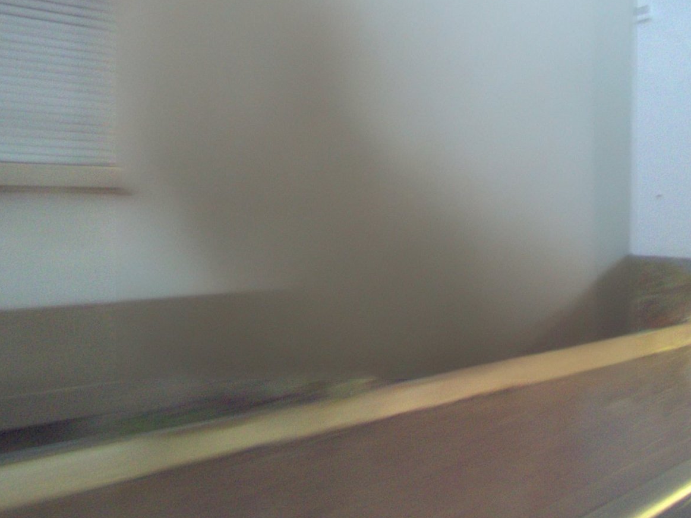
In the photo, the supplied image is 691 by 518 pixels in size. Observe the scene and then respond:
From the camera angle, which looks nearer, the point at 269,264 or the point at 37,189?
the point at 37,189

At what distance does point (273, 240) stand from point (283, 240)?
8 centimetres

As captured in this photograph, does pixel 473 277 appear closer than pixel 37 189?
No

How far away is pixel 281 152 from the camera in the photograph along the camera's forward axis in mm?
4458

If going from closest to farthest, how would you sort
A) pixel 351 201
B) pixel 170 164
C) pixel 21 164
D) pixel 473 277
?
pixel 21 164, pixel 170 164, pixel 351 201, pixel 473 277

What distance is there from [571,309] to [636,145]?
1364 centimetres

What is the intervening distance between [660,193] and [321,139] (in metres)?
15.4

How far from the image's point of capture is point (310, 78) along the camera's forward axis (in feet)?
14.6

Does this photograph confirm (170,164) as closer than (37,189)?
No

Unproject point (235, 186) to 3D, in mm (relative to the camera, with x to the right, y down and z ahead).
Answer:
(-779, -502, 4331)

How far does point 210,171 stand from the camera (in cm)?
424

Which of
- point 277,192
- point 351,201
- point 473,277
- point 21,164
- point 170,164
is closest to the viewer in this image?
point 21,164

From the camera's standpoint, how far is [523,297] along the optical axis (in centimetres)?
561

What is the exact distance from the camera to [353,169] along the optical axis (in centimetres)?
493

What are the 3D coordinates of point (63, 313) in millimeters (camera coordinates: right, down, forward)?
(-1697, 316, 3846)

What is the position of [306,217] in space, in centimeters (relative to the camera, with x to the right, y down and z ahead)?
(-29, -31, 460)

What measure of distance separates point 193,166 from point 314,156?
0.90 meters

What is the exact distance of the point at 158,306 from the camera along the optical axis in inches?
161

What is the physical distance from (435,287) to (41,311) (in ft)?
9.55

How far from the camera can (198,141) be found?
13.8 ft

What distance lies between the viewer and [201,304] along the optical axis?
412 centimetres

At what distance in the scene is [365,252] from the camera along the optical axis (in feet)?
15.9

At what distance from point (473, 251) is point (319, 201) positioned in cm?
159
